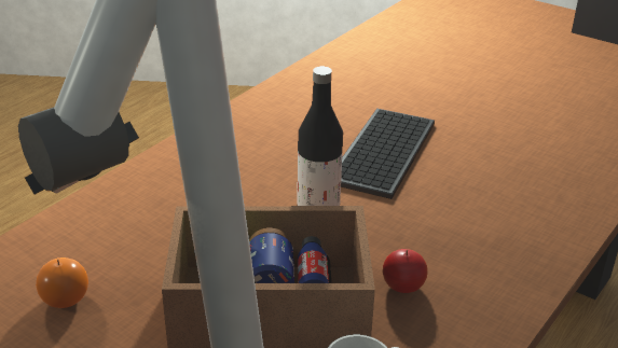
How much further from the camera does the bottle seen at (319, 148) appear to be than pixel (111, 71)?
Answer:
0.72 m
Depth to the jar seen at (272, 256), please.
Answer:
1.24 m
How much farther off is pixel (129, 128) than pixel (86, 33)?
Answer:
0.24 m
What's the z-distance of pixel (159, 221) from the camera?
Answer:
1.50 m
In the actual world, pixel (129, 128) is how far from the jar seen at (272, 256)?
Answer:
0.41 m
